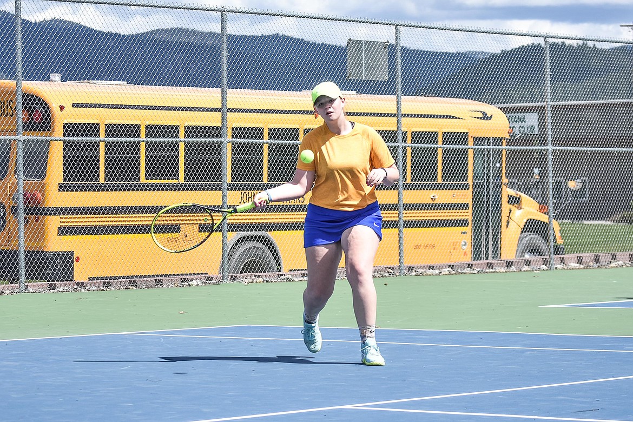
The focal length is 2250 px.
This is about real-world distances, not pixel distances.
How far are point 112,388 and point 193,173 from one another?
16998 mm

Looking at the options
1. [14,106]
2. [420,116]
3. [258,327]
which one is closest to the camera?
[258,327]

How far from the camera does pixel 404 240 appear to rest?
33421 mm

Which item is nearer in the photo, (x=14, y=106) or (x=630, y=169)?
(x=14, y=106)

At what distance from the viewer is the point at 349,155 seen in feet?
51.1

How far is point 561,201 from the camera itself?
45.0 m

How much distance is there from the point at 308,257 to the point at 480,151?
20.5 m

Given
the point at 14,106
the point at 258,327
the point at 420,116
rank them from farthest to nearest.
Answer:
1. the point at 420,116
2. the point at 14,106
3. the point at 258,327

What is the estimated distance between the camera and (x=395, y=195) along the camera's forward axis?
108 feet

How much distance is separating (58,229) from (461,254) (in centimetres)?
876

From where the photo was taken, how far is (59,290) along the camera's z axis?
88.6 ft

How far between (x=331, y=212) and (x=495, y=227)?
67.8 feet

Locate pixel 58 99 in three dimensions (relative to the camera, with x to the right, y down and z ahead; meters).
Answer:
(-3.26, -1.41, 28.48)

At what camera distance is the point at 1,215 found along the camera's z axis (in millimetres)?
28512

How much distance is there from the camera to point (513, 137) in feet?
121

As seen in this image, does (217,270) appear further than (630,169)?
No

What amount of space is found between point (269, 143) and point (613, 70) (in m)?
10.5

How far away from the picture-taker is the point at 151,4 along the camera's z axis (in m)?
28.1

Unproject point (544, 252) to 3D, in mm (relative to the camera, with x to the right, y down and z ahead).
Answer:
(3629, 669, 35920)

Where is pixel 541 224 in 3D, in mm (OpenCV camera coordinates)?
(3627, 214, 36331)

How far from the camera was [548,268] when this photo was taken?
34.5 m

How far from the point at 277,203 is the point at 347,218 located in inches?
645

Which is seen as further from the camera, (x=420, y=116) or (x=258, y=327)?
(x=420, y=116)
